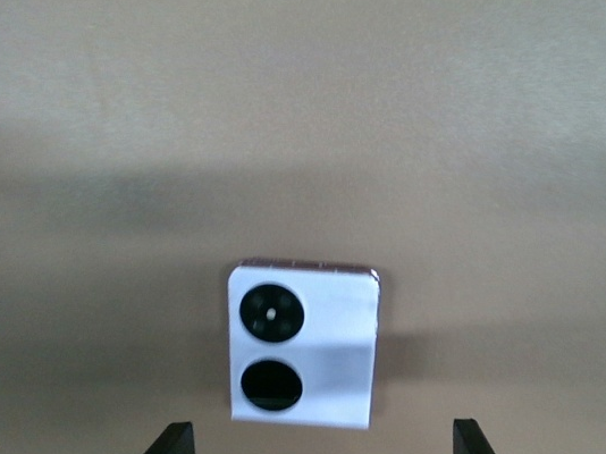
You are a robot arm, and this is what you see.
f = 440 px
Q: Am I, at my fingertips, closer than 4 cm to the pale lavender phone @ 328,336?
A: nope
